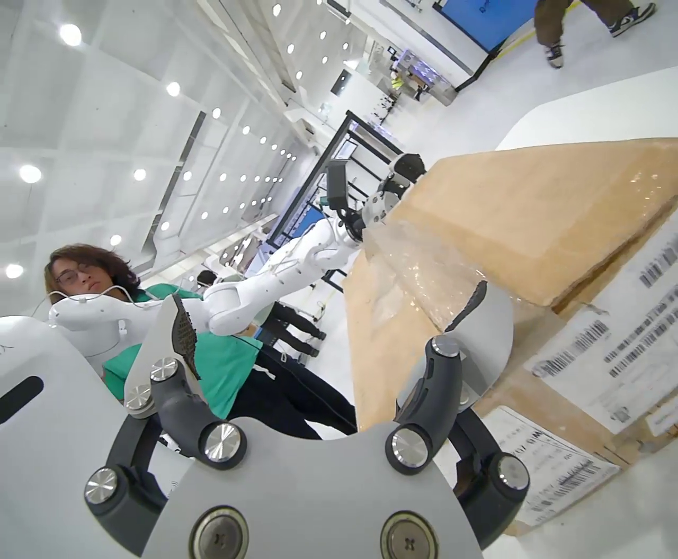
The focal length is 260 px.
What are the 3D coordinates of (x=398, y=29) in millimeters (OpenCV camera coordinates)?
(1119, -3426, 3278)

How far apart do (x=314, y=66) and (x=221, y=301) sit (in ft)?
20.898

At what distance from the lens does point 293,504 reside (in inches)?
2.14

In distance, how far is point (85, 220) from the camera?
11.935 feet

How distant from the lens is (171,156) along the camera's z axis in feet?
14.044

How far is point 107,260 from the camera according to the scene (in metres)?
0.679

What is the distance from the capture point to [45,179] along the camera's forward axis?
9.424ft

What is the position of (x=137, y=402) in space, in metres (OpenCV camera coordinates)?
(-0.058, 0.040, 0.082)

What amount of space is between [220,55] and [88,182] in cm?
278.0

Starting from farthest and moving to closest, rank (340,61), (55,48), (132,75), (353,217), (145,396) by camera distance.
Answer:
(340,61) > (132,75) > (55,48) > (353,217) > (145,396)

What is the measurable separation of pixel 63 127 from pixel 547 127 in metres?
4.233

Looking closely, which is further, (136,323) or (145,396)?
(136,323)

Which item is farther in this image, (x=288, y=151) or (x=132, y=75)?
(x=288, y=151)

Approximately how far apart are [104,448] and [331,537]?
1.336 feet

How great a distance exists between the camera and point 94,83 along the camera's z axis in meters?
2.715

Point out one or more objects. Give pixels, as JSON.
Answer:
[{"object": "box", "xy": [529, 212]}]

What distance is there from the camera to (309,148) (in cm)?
548.7

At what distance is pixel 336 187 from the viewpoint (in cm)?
39.3
